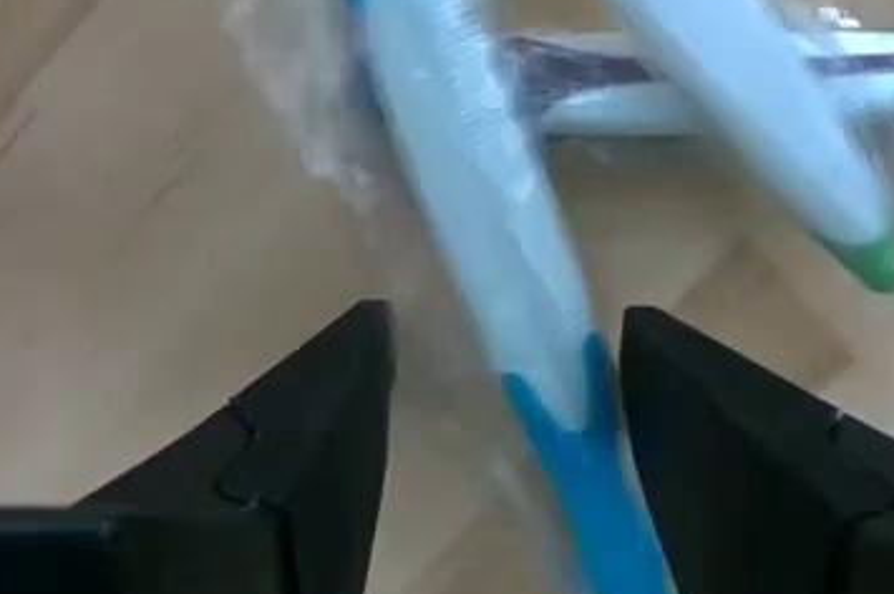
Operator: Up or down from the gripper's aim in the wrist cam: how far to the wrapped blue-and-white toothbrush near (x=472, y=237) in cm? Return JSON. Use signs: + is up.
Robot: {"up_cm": 1.8}
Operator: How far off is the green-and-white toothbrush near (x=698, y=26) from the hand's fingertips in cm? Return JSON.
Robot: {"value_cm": 4.8}
